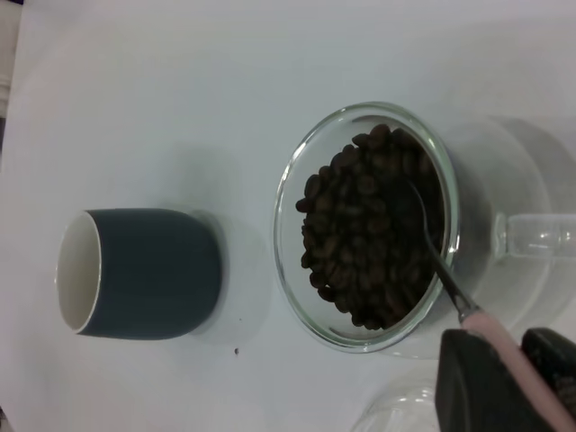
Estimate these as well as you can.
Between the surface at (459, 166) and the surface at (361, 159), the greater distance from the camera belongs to the surface at (459, 166).
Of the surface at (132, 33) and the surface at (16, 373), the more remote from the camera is the surface at (16, 373).
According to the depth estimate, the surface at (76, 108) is 62.8 centimetres from the camera.
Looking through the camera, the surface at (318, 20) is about 33.0 centimetres away.
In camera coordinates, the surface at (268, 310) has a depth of 34.6 centimetres.
